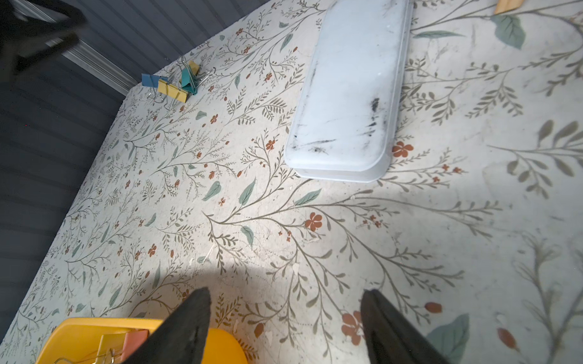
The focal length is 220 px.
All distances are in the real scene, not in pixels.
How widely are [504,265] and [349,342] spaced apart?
10.0 cm

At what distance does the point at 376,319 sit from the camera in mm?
82

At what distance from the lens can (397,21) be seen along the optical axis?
0.183 meters

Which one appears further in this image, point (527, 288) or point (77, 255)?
point (77, 255)

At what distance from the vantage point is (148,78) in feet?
1.526

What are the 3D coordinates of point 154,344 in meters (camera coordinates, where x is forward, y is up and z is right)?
(0.064, -0.045, -0.041)

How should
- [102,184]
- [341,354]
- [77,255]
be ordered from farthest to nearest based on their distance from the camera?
[102,184], [77,255], [341,354]

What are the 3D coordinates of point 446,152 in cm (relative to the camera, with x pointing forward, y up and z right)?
(15.7, 2.0, 11.1)

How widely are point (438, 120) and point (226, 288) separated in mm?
231

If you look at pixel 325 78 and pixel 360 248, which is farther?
pixel 325 78

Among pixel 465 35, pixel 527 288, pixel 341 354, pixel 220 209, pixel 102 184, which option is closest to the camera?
pixel 527 288

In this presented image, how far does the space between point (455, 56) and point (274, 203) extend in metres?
0.197

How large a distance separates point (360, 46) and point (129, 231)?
0.411m

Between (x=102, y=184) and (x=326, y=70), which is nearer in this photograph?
(x=326, y=70)

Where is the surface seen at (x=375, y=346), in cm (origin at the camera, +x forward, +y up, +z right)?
(8.5, -5.9, 3.2)

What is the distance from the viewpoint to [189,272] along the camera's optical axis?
246 millimetres

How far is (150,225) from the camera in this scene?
0.325 metres

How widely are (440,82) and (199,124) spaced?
1.090ft

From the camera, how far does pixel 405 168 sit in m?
0.167

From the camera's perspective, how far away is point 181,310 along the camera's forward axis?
0.258 feet

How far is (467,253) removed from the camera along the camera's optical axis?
0.132 meters

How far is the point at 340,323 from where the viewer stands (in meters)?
0.152

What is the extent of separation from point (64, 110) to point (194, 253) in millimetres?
661
